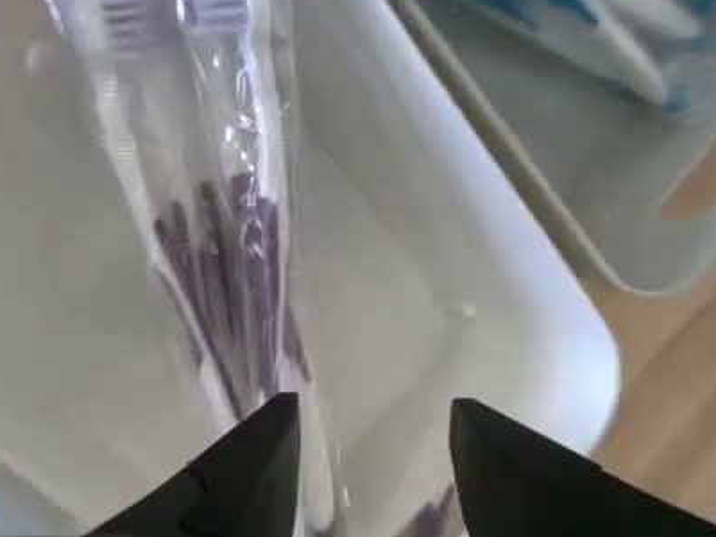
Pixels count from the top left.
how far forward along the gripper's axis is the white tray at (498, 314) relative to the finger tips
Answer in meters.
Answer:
The white tray at (498, 314): 0.085 m.
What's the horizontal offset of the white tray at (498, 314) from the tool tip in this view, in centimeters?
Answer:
It's 4.8 cm to the right.
